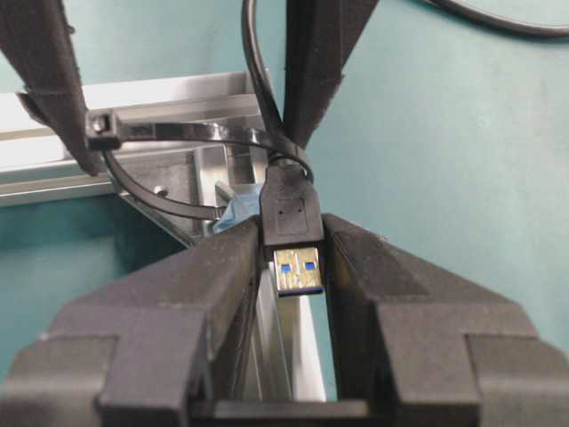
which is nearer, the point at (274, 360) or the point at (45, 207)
The point at (274, 360).
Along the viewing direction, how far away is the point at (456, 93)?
9.7 inches.
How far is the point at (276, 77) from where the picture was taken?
9.4 inches.
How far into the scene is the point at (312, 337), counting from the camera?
6.4 inches.
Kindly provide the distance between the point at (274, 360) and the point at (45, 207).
4.3 inches.
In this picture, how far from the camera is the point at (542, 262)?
8.6 inches.
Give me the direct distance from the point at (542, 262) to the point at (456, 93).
3.2 inches.
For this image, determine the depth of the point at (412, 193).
8.9 inches.
